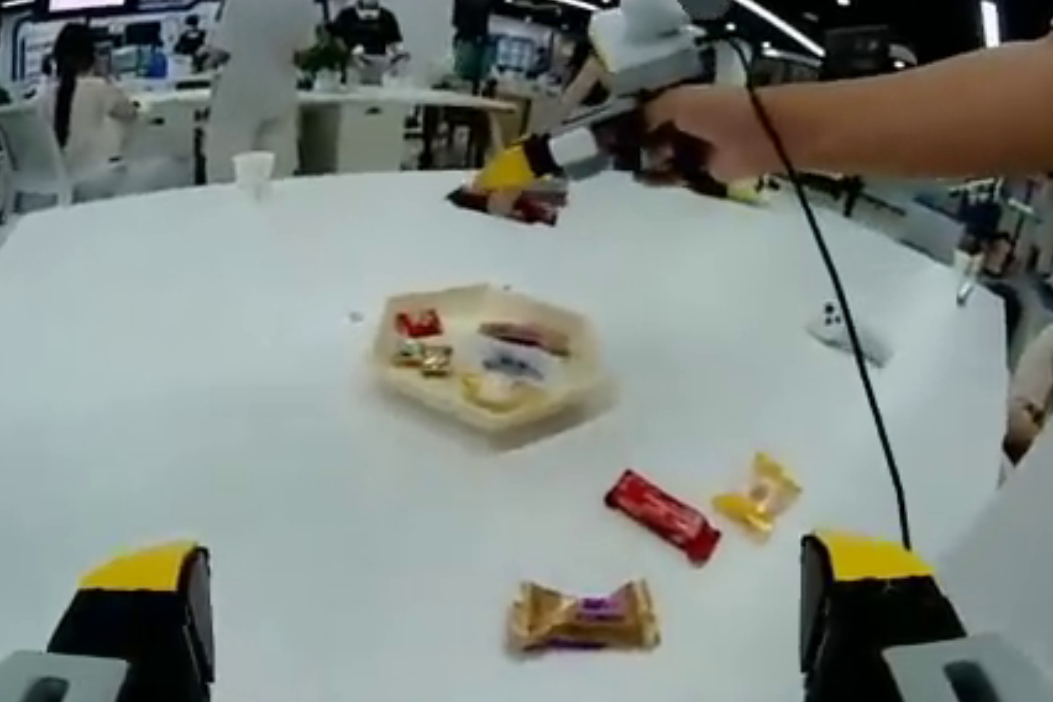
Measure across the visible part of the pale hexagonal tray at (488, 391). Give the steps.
Physical size ≈ 20.8 cm
Edge pixels: (378, 321), (599, 395)
Size in the image = √((599 - 378)² + (395 - 321)²) = 233 px
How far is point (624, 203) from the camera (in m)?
1.120
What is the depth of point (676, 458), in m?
0.386
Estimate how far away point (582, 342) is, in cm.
49.3
